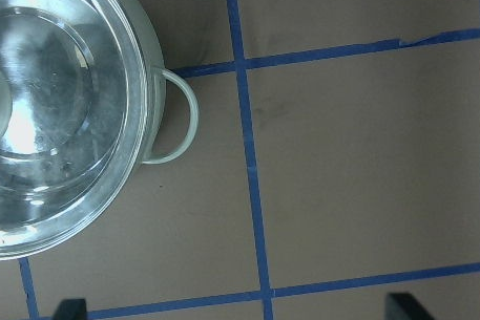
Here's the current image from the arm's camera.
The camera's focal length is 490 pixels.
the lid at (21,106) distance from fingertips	10.1 in.
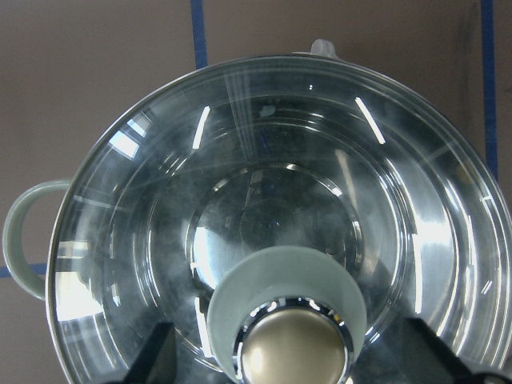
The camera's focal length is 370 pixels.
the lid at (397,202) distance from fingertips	5.0 in.
